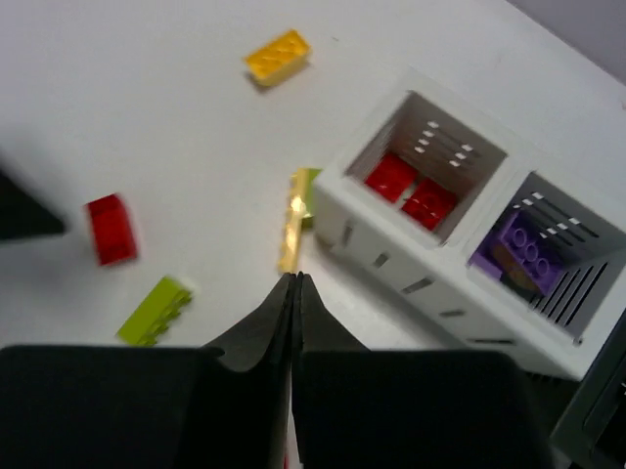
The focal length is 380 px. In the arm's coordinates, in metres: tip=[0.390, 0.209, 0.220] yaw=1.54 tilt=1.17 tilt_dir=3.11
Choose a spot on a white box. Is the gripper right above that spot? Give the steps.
White box: pixel (555, 332)
Going straight down, the gripper lands at: (309, 320)
Error right in the picture ≈ 0.141 m
Error up in the picture ≈ -0.016 m
Picture right, in the arm's axes = (cos(yaw), sin(yaw)) = (cos(1.54), sin(1.54)) = (0.031, 1.000)
Picture up, in the arm's axes = (-sin(yaw), cos(yaw)) = (-1.000, 0.031)
Move = error right × picture right + error up × picture up = 0.141 × (0.031, 1.000) + (-0.016) × (-1.000, 0.031) = (0.020, 0.141) m
New position = tip + move = (0.390, 0.209) + (0.020, 0.141) = (0.410, 0.350) m
Distance to move = √(0.020² + 0.141²) = 0.142 m
Lined up (within 0.02 m)? 0.142 ≥ 0.02, so no
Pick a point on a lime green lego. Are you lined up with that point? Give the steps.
Lime green lego: pixel (142, 329)
Going straight down, the gripper lands at: (309, 320)
Error right in the picture ≈ -0.138 m
Error up in the picture ≈ -0.011 m
Picture right, in the arm's axes = (cos(yaw), sin(yaw)) = (cos(1.54), sin(1.54)) = (0.031, 1.000)
Picture up, in the arm's axes = (-sin(yaw), cos(yaw)) = (-1.000, 0.031)
Move = error right × picture right + error up × picture up = -0.138 × (0.031, 1.000) + (-0.011) × (-1.000, 0.031) = (0.007, -0.138) m
New position = tip + move = (0.390, 0.209) + (0.007, -0.138) = (0.397, 0.071) m
Distance to move = √(0.007² + (-0.138)²) = 0.138 m
Lined up (within 0.02 m)? 0.138 ≥ 0.02, so no
